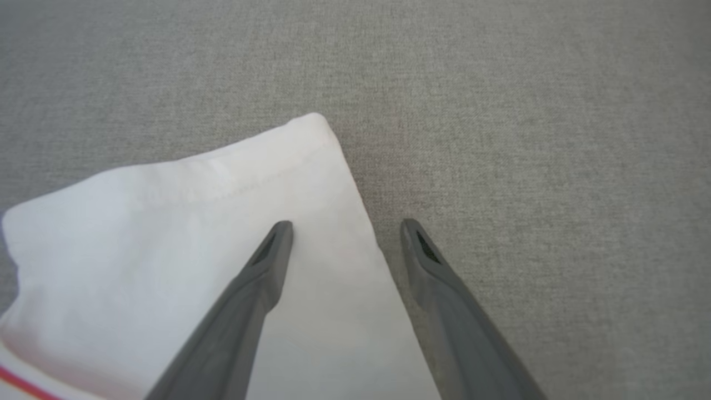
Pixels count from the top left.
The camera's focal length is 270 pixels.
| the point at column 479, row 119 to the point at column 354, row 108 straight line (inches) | 2.1 |
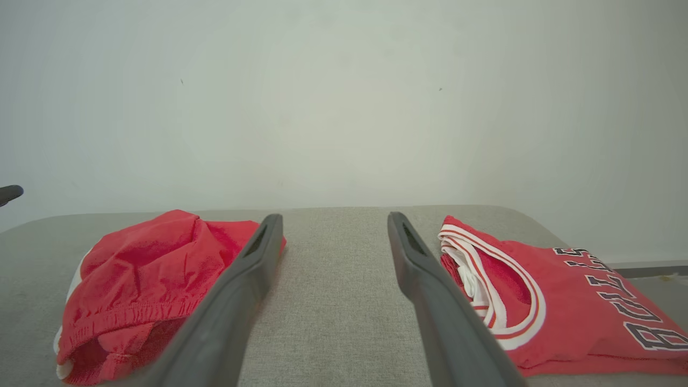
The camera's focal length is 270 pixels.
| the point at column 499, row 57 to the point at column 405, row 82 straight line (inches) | 7.7 |
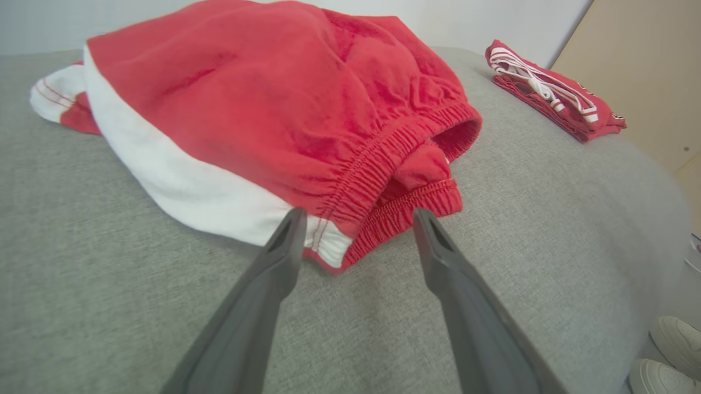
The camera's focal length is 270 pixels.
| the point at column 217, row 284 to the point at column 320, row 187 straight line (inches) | 2.4 |
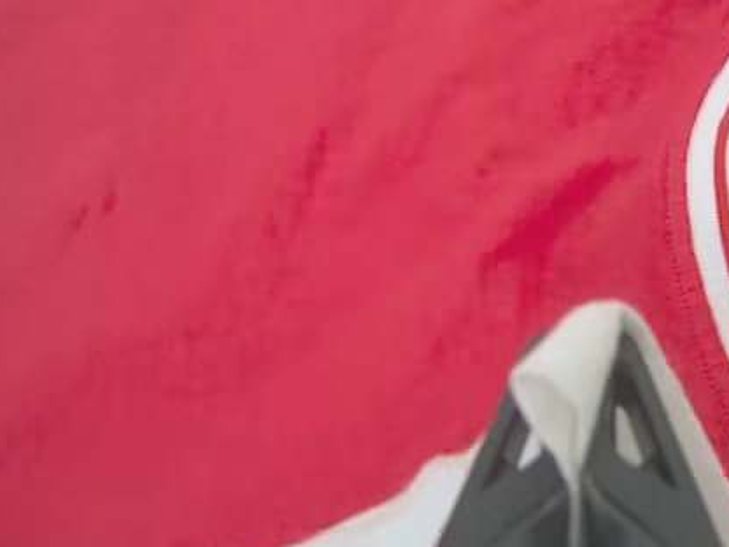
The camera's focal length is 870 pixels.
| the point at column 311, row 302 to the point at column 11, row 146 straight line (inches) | 4.5 |
